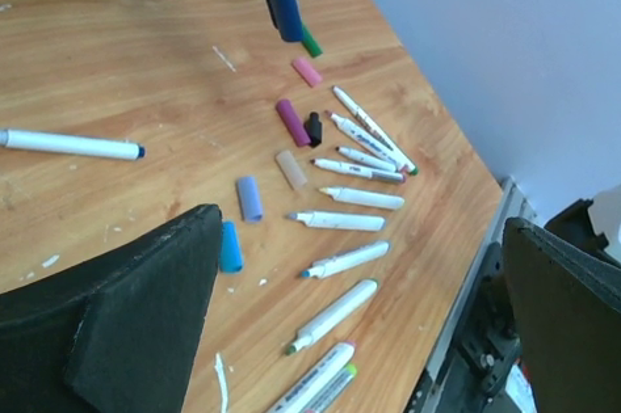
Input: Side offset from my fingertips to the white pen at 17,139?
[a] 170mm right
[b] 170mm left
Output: [b]
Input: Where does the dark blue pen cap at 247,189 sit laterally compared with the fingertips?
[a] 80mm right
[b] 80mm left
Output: [b]
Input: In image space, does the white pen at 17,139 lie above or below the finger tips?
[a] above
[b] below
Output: [a]
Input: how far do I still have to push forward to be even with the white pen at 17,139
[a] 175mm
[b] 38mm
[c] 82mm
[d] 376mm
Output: [c]
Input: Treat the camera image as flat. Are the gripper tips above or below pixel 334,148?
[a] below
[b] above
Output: [a]
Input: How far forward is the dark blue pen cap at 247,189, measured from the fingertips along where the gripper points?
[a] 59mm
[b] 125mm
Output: [b]
